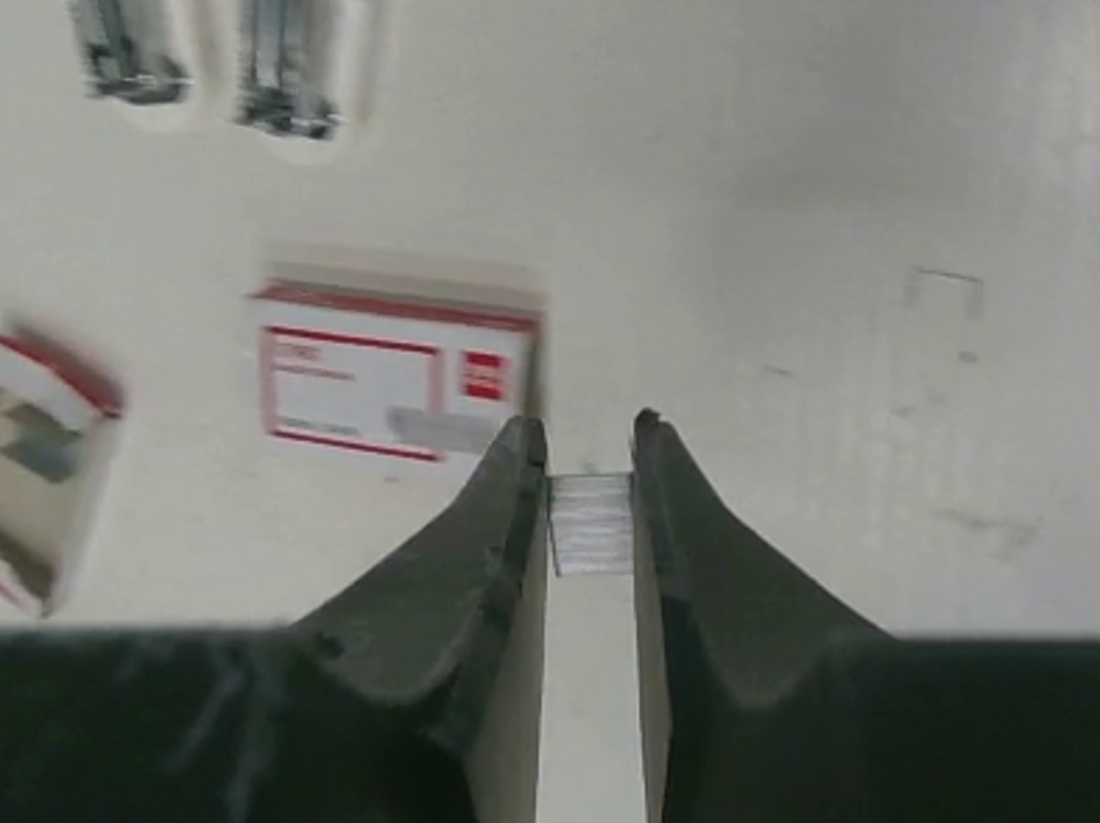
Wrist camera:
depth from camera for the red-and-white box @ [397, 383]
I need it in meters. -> 0.237
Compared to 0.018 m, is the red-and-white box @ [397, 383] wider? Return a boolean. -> True
